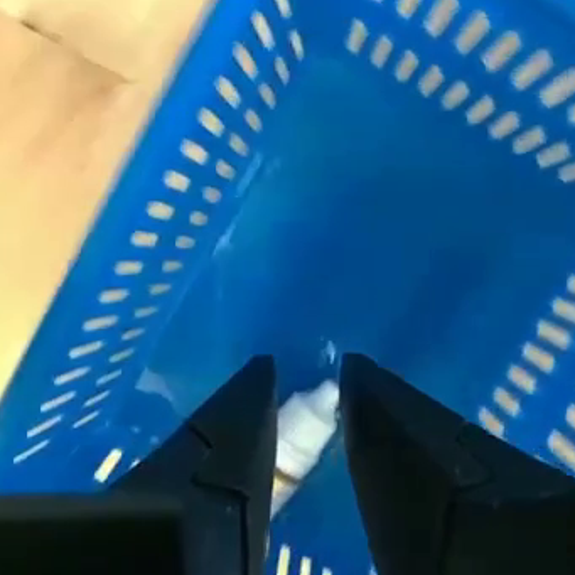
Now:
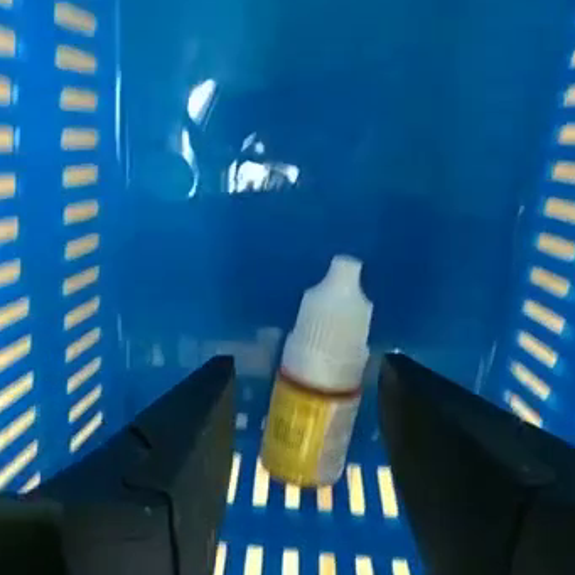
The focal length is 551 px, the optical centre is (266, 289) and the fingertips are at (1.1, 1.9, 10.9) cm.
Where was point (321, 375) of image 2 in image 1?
[286, 463]
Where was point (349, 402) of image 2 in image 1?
[296, 485]
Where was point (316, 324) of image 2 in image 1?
[295, 423]
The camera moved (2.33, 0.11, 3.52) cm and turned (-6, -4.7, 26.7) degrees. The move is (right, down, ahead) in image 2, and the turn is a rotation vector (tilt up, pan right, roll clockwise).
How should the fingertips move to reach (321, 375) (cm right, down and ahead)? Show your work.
Same point in image 1: (286, 463)
Lens distortion: small
With the camera's turn undone = (286, 463) rotated by (6, 4.7, -26.7) degrees = (391, 368)
Parallax in x = 391 - 321 = 70 px
Pixels from centre = 391 - 266 = 125 px
Depth = (focal length × move right - pixels from centre × move ahead) / parallax = (551 × 2.33 - 125 × 3.52) / 70 = (1283.83 - 440) / 70 = 843.83 / 70 = 12.1 cm
Right of the camera = (x - centre x) × depth / focal length = (321 - 266) × 12.1 / 551 = 1.2 cm
Down from the camera = (y - centre y) × depth / focal length = (375 - 289) × 12.1 / 551 = 1.9 cm
From the fingertips = (right, down, depth) - fingertips = (1.2, 1.9, 12.1) - (1.1, 1.9, 10.9) = (0.1, 0.0, 1.2) cm
Between the fingers? maybe
